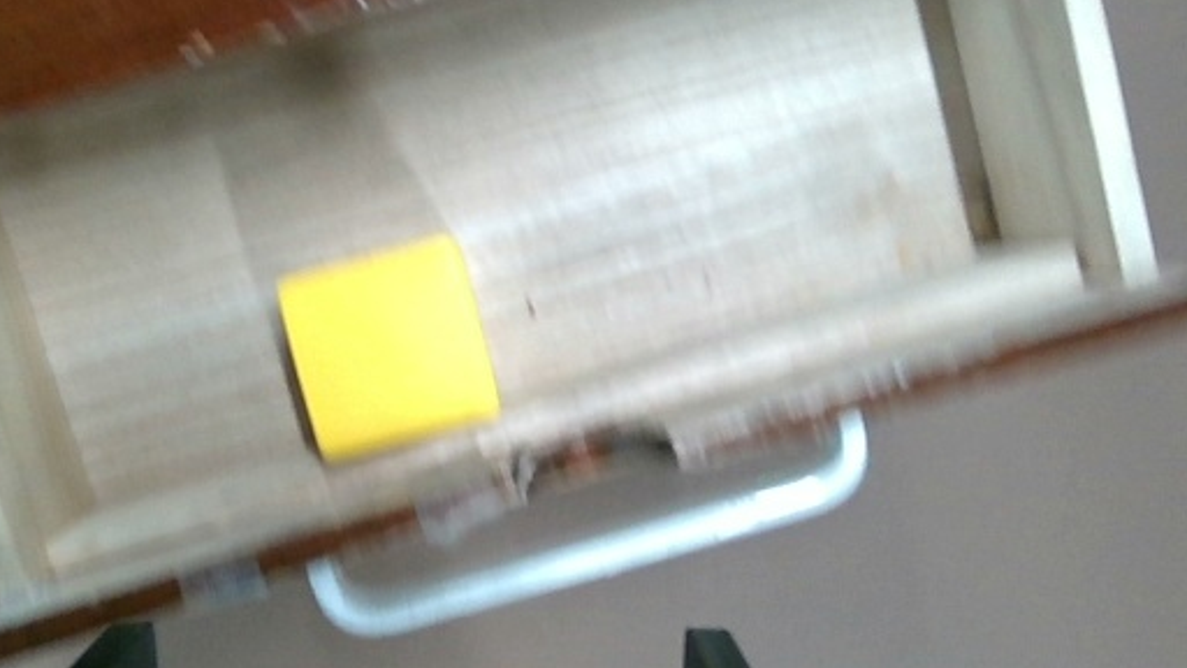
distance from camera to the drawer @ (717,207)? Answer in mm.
282 millimeters
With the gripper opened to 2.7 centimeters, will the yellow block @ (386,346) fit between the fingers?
No
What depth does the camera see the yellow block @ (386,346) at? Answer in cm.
24.9 centimeters
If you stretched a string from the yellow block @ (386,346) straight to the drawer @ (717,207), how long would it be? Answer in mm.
114 millimeters
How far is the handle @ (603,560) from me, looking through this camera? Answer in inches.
10.6 inches
